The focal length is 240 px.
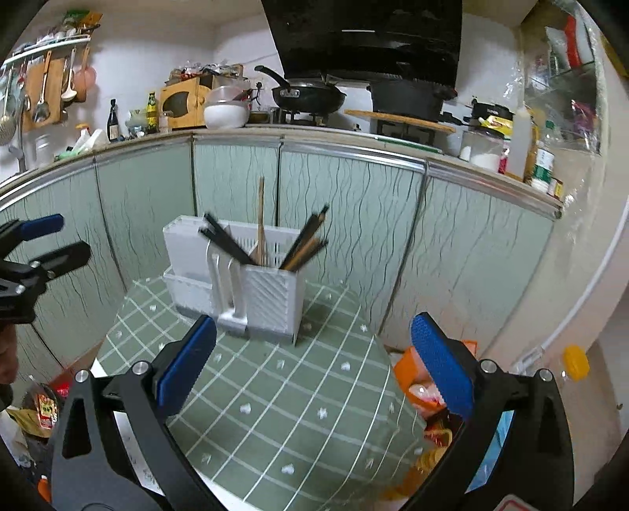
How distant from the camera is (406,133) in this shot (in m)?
0.781

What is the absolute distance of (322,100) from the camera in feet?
2.677

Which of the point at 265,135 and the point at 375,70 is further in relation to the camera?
the point at 375,70

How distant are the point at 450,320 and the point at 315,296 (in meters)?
0.498

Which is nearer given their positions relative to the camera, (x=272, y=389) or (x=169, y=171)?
(x=272, y=389)

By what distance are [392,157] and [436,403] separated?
2.208 ft

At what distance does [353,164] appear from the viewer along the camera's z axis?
64.2 centimetres

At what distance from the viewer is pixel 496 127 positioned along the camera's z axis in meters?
0.580

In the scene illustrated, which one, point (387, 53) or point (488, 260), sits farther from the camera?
point (387, 53)

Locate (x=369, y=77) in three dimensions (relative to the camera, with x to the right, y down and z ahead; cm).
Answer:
(27.9, -84.3, 92.6)

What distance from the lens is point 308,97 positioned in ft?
2.596

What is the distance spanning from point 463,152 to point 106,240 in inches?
48.42

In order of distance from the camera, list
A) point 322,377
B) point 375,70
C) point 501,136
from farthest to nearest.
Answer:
point 375,70 → point 501,136 → point 322,377

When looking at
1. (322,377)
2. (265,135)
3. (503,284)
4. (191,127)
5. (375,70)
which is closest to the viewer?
(322,377)

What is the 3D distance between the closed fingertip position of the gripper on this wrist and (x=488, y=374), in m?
0.093

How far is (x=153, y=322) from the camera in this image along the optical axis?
38.5 centimetres

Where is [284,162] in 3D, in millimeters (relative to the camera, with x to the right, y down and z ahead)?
(-88, -283, 730)

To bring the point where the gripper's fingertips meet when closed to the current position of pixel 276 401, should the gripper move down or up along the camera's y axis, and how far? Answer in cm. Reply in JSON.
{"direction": "down", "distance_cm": 18.2}

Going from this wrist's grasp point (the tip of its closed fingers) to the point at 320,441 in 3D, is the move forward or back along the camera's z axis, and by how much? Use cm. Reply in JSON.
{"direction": "forward", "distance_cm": 12.0}

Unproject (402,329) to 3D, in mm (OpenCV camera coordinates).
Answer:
(319, 273, 779)

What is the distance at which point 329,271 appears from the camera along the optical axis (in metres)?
0.830

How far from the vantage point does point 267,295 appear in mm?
335

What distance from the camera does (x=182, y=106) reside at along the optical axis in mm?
974

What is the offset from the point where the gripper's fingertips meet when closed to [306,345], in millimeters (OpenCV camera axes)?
(-10, 128, 272)

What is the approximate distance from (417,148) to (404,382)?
2.173ft

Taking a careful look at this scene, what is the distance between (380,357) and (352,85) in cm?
120.7

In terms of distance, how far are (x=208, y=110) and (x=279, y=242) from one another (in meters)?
0.728
